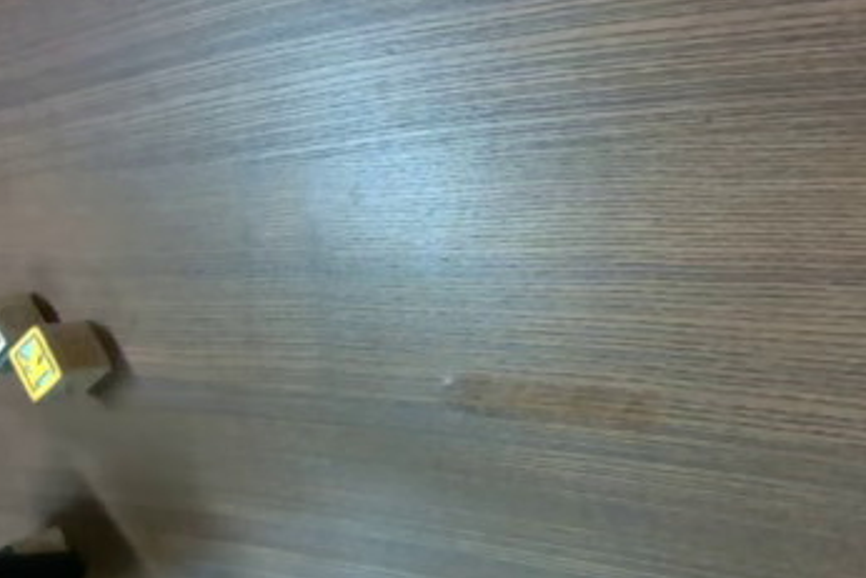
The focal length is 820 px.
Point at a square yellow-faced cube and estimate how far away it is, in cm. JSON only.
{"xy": [58, 354], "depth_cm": 39.4}
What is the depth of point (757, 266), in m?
0.272
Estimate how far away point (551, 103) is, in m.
0.292
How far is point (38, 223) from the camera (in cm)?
41.9
